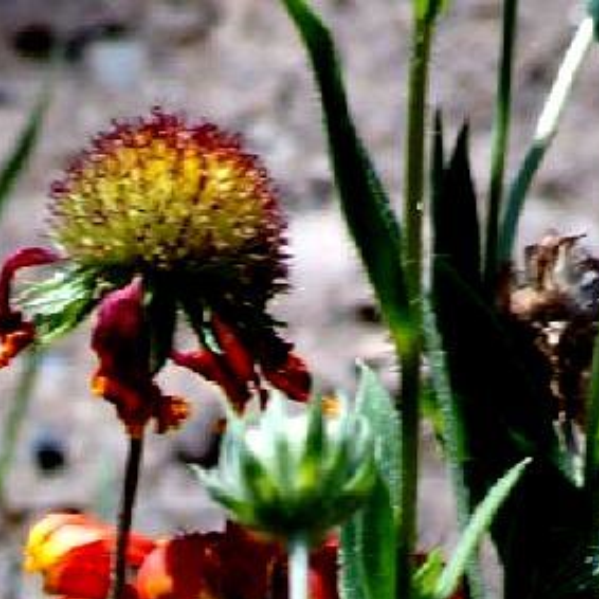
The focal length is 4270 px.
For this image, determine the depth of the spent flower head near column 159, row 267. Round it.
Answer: ~0.54 m.
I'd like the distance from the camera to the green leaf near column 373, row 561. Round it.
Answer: ~0.51 m.
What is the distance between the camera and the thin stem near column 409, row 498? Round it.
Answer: ~0.51 m.
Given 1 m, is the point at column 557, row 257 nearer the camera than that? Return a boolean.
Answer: True
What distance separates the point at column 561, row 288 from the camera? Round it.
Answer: ~0.58 m.
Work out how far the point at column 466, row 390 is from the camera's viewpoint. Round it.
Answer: ~0.57 m.
